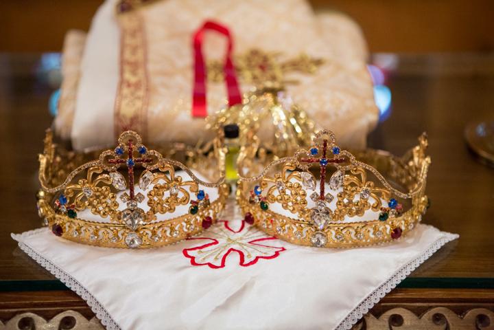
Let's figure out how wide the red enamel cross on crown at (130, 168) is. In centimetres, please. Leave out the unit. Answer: 3.9
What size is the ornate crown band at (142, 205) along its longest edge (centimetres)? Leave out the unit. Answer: 17.7
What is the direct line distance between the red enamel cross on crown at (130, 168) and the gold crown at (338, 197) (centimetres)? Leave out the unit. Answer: 19.2
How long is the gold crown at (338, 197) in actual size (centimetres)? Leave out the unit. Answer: 17.6
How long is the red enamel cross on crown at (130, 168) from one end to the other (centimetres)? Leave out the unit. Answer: 5.8
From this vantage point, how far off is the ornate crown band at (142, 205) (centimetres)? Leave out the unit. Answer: 94.6
